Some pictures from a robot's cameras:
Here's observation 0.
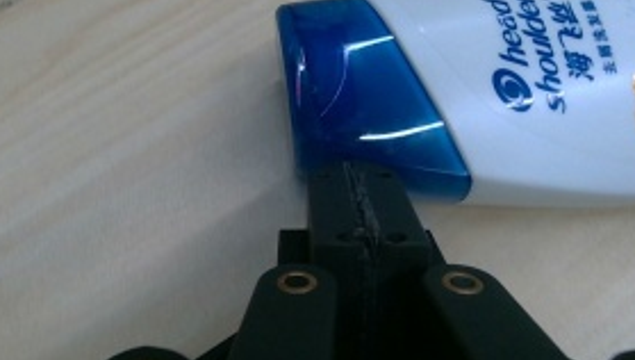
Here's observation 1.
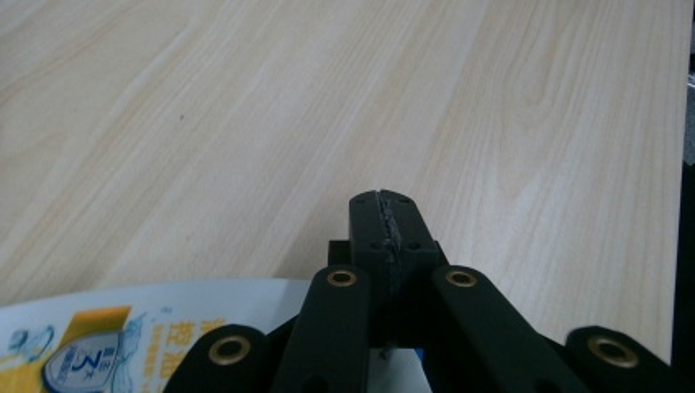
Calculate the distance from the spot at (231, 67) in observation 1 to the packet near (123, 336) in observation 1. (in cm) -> roughly 11.3 centimetres
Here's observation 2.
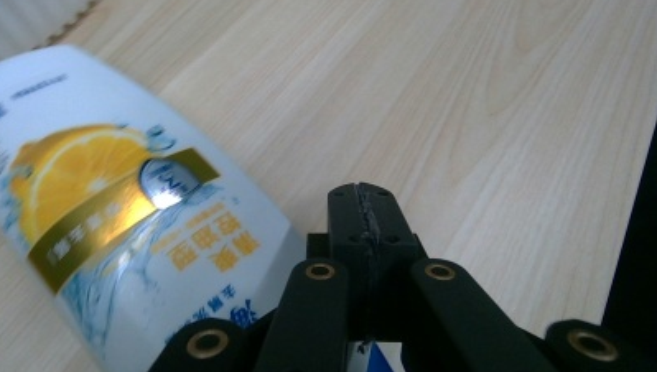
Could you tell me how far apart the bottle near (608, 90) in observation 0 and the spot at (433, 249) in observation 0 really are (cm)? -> roughly 6.3 centimetres
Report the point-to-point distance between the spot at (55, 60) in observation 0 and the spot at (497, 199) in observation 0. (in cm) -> roughly 12.9 centimetres
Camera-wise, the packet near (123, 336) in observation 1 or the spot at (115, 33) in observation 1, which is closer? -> the packet near (123, 336) in observation 1
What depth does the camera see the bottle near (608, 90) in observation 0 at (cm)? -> roughly 11.2 centimetres
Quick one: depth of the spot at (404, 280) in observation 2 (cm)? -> roughly 7.6 centimetres
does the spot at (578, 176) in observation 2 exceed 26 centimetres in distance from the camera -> nope
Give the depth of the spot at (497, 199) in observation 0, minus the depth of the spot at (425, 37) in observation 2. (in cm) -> -5.3 centimetres
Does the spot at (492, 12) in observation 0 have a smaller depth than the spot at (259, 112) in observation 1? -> yep
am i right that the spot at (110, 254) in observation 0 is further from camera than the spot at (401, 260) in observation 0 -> yep
